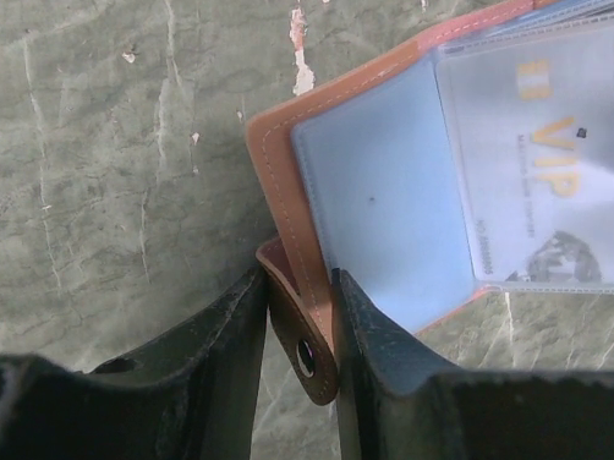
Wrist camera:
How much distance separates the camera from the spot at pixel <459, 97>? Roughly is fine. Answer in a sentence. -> The range from the camera to the spot at pixel <459, 97> is 0.14 metres.
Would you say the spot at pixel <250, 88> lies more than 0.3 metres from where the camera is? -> no
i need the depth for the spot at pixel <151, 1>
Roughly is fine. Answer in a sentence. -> The spot at pixel <151, 1> lies at roughly 0.11 metres from the camera.
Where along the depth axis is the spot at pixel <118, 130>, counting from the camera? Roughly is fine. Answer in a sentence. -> Measured from the camera, the spot at pixel <118, 130> is 0.12 metres away.
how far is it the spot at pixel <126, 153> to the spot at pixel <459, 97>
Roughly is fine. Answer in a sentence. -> A string stretched from the spot at pixel <126, 153> to the spot at pixel <459, 97> would measure 0.10 metres.
